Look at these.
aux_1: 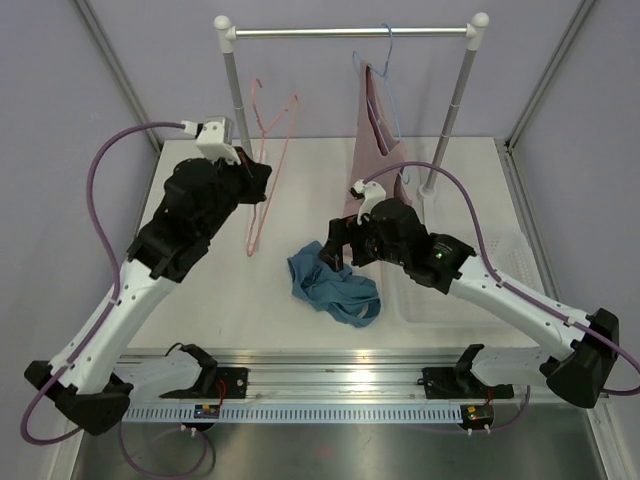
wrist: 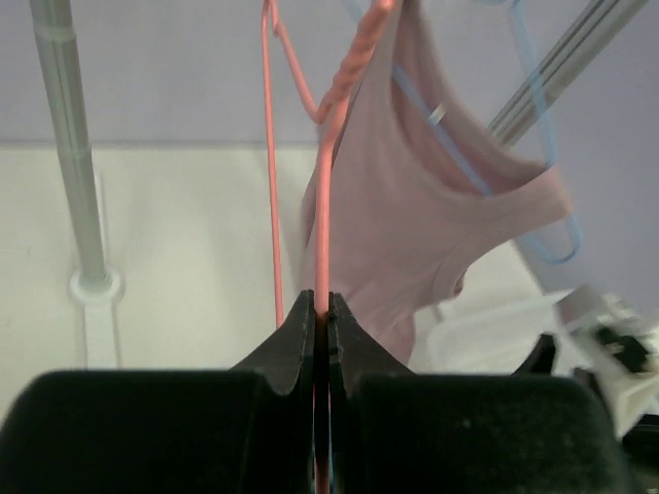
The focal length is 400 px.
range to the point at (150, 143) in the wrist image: 65 centimeters
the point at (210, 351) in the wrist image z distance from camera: 51 centimeters
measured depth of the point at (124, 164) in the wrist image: 62 centimeters
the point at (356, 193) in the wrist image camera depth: 51 centimeters
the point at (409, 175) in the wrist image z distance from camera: 45 centimeters
